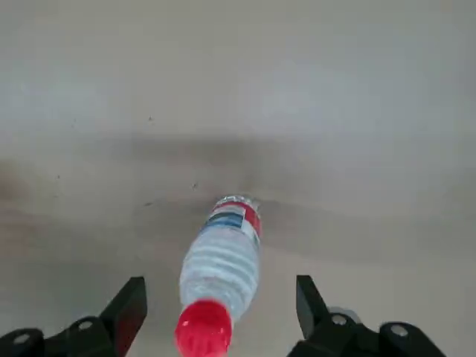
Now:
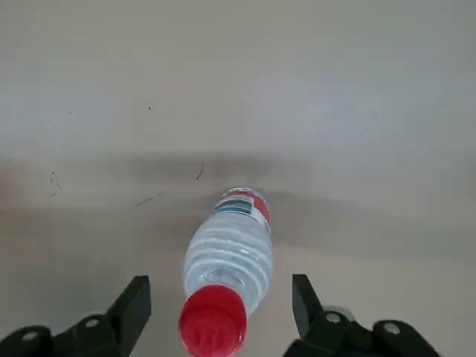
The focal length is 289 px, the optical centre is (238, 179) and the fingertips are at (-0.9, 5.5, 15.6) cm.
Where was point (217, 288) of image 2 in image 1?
[206, 303]
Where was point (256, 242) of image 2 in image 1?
[242, 259]
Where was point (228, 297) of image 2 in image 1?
[215, 311]
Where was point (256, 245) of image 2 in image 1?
[243, 262]
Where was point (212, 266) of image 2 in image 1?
[203, 281]
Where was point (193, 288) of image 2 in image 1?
[188, 297]
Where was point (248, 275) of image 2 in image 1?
[234, 290]
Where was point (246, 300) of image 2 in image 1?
[234, 310]
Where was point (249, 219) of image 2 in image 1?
[239, 235]
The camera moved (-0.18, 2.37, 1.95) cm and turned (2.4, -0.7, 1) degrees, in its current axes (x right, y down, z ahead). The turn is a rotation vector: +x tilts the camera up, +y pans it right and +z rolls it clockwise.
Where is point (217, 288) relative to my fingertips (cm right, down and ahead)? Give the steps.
In image 1: (206, 303)
Lens distortion: small
With the camera's turn undone = (206, 303) rotated by (-2.4, 0.7, -1) degrees = (211, 318)
Disparity in y = 318 - 288 = 30 px
Pixels from centre = 318 - 179 = 139 px
Depth = (focal length * move down - pixels from centre * move ahead) / disparity = (289 * 2.37 - 139 * 1.95) / 30 = (684.93 - 271.05) / 30 = 413.88 / 30 = 13.8 cm
Right of the camera = (x - centre x) * depth / focal length = (217 - 238) * 13.8 / 289 = -1.0 cm
Down from the camera = (y - centre y) * depth / focal length = (288 - 179) * 13.8 / 289 = 5.2 cm
Offset = (right, down, depth) - fingertips = (-1.0, 5.2, 13.8) - (-0.9, 5.5, 15.6) = (-0.1, -0.3, -1.8) cm
If I closed now, would that point be between the fingertips? yes
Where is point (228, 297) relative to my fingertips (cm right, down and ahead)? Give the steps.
In image 1: (215, 311)
Lens distortion: small
With the camera's turn undone = (215, 311) rotated by (-2.4, 0.7, -1) degrees = (221, 326)
Disparity in y = 326 - 297 = 29 px
Pixels from centre = 326 - 179 = 147 px
Depth = (focal length * move down - pixels from centre * move ahead) / disparity = (289 * 2.37 - 147 * 1.95) / 29 = (684.93 - 286.65) / 29 = 398.28 / 29 = 13.7 cm
Right of the camera = (x - centre x) * depth / focal length = (228 - 238) * 13.7 / 289 = -0.5 cm
Down from the camera = (y - centre y) * depth / focal length = (297 - 179) * 13.7 / 289 = 5.6 cm
Offset = (right, down, depth) - fingertips = (-0.5, 5.6, 13.7) - (-0.9, 5.5, 15.6) = (0.4, 0.1, -1.9) cm
If I closed now, would that point be between the fingertips? yes
